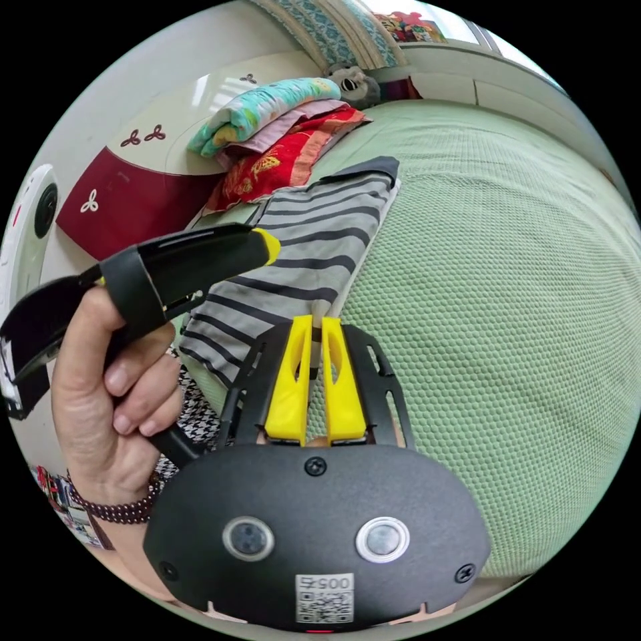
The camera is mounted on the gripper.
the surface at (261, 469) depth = 0.04m.
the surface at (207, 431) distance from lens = 0.46m.
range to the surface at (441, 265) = 0.17m.
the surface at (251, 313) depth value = 0.23m.
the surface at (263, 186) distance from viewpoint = 0.40m.
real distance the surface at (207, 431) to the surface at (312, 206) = 0.65m.
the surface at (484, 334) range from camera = 0.13m.
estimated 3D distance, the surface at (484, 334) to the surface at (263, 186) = 0.55m.
